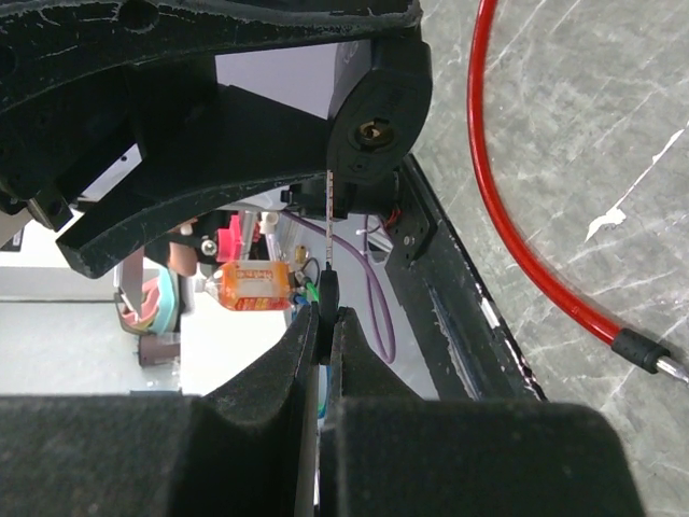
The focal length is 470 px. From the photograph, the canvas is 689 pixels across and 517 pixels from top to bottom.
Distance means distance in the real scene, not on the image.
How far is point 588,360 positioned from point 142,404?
33.9 centimetres

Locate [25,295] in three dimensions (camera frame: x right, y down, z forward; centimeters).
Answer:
(-218.9, 25.4, 319.3)

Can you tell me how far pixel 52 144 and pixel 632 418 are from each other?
1.077ft

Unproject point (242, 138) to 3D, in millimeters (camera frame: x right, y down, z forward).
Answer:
(-41, -49, 189)

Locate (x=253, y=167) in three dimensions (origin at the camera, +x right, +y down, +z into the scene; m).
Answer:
(-0.035, -0.035, 0.181)

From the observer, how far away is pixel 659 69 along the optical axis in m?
0.275

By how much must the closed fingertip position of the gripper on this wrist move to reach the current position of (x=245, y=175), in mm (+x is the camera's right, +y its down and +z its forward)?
(-33, -50, 29)

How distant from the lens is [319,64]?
72.1 centimetres

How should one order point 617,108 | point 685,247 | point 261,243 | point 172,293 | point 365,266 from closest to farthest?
point 685,247, point 617,108, point 365,266, point 261,243, point 172,293

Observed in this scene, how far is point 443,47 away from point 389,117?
40.0cm

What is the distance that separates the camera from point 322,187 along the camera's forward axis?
489mm

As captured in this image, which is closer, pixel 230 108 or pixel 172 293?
pixel 230 108

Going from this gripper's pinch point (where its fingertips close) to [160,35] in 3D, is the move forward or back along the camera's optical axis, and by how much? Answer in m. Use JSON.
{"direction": "back", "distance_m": 0.029}

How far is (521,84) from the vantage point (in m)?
0.384

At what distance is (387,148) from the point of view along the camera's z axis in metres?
0.165

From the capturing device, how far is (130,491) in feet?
0.097

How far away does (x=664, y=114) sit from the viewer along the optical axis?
27.1 cm

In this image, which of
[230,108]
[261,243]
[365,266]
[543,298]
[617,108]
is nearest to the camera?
[230,108]

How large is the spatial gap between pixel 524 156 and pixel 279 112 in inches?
9.88

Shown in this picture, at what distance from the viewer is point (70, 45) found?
11.1 centimetres

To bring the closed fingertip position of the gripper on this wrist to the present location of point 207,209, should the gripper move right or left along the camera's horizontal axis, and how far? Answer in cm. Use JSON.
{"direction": "left", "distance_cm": 5.0}

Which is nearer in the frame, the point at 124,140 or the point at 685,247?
the point at 124,140

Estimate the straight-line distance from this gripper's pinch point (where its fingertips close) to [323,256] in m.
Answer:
0.672

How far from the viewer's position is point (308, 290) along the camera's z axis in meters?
0.860

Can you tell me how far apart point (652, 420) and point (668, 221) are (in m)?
0.117

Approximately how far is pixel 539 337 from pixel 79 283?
3520 mm
